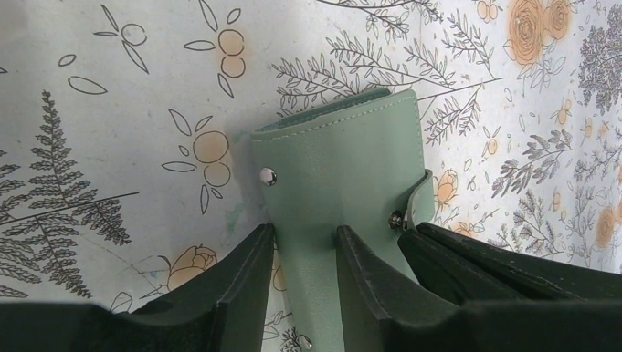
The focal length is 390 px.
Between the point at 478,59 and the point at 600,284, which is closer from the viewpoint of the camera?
the point at 600,284

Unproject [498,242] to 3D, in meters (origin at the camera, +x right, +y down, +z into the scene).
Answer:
(0.120, 0.042, 0.250)

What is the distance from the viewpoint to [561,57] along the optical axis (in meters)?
0.27

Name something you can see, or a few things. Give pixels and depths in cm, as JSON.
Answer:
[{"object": "holder", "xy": [342, 151], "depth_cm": 14.7}, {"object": "counter", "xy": [58, 69], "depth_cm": 10.9}]

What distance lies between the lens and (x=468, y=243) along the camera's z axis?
0.14m

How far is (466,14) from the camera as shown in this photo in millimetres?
206

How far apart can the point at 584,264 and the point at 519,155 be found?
0.513 feet

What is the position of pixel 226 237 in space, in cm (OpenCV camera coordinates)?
(-3.1, 2.2, 14.3)

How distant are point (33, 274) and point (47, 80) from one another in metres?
0.06

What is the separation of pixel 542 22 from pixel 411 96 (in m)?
0.15

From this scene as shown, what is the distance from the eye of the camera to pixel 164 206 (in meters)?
0.13

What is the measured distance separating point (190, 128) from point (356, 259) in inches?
2.75

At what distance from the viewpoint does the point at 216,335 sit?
0.208 feet

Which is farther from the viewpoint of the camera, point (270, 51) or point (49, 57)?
point (270, 51)

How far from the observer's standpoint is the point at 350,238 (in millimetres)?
126

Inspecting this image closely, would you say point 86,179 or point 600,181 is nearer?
point 86,179

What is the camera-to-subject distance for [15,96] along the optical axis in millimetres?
104

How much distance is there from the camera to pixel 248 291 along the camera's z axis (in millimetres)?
95
